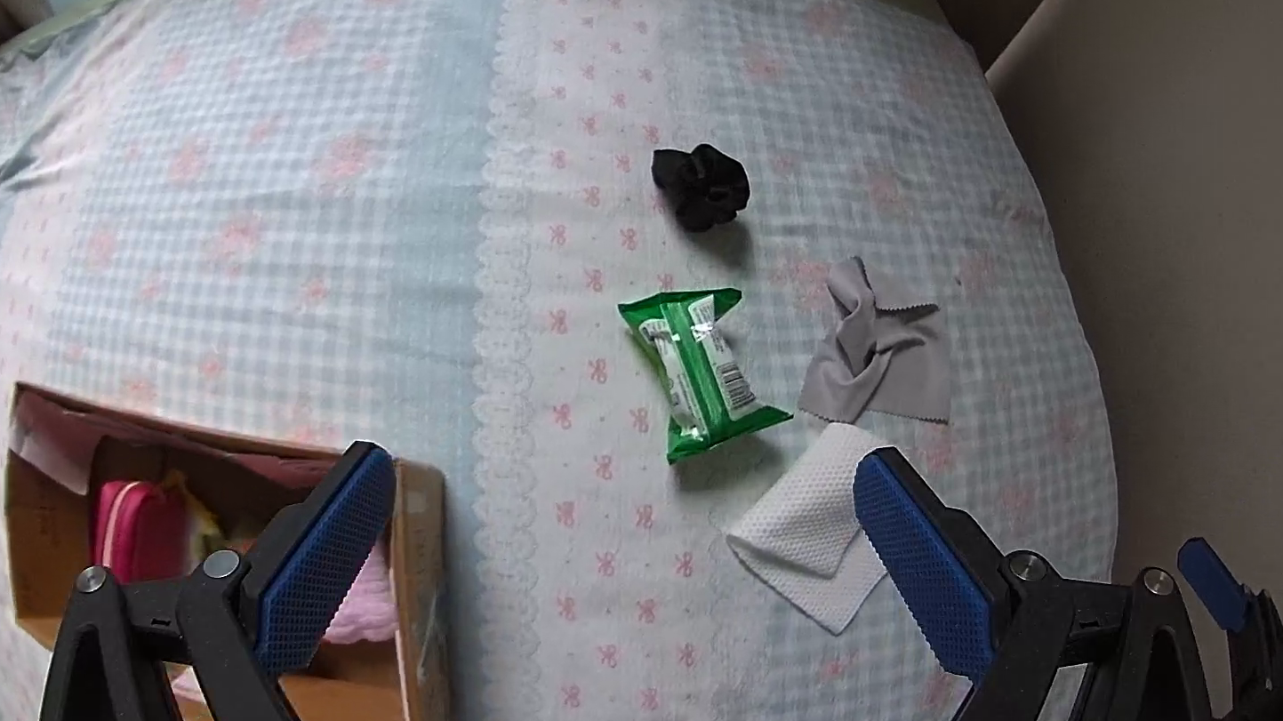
**How wide should I open the fingers to get around the ruffled black scrunchie at x=703, y=184? No need to be exact. Reply in plain English.**
Best guess: 2 in.

**What's the camera's distance to the cardboard box at x=372, y=706? No need to be exact. Reply in plain English.**
Close to 9 in.

**What depth would a depth sensor at the camera report for the ruffled black scrunchie at x=703, y=184? No need to be exact. Reply in plain English.**
14 in from the camera.

**Determine the distance from the quilted bed cover at x=332, y=196 to the ruffled black scrunchie at x=703, y=184. No need to be exact. Reply in plain English.**
About 10 in.

